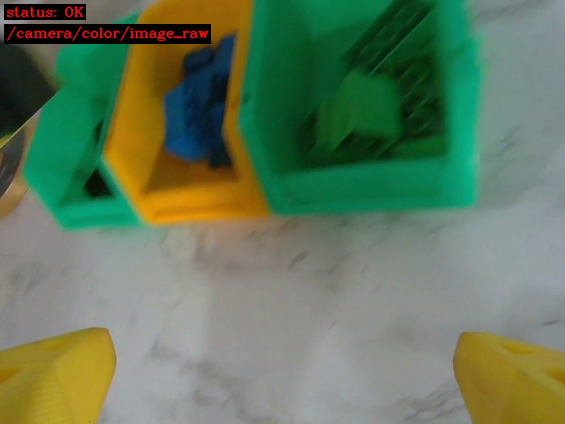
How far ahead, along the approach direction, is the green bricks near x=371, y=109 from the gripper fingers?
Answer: 13.9 centimetres from the fingertips.
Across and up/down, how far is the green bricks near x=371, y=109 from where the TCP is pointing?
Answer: Translate 4.9 centimetres right and 4.3 centimetres up.
